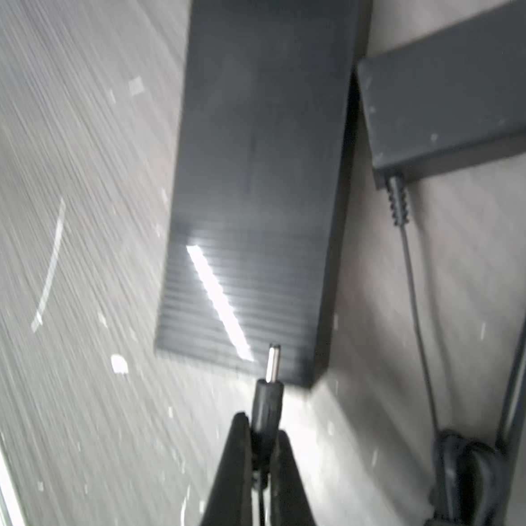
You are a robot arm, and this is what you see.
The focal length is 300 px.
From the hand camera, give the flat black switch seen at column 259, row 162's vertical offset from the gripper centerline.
Shift 7 centimetres up to line up.
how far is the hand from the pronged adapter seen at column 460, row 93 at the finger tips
The pronged adapter seen at column 460, row 93 is 11 centimetres away.
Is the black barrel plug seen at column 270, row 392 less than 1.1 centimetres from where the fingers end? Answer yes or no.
no
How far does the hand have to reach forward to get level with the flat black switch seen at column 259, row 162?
Approximately 5 centimetres.
